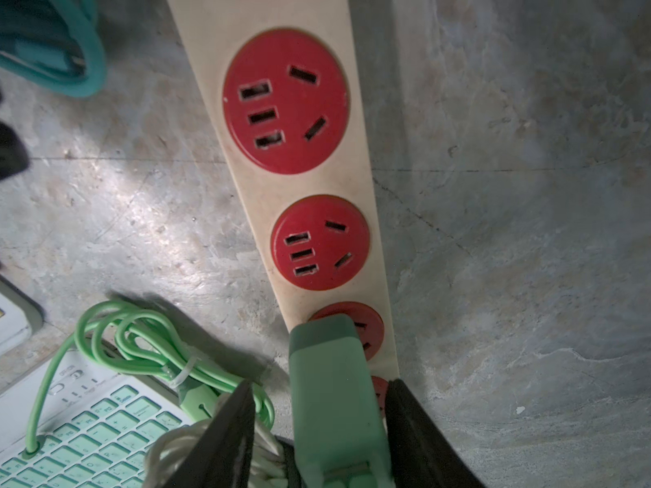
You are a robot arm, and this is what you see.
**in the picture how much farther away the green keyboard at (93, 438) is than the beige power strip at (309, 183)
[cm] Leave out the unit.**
8.2

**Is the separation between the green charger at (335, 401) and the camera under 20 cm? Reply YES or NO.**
YES.

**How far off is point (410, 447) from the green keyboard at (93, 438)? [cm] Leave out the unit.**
20.9

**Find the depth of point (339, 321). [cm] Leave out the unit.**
10.4

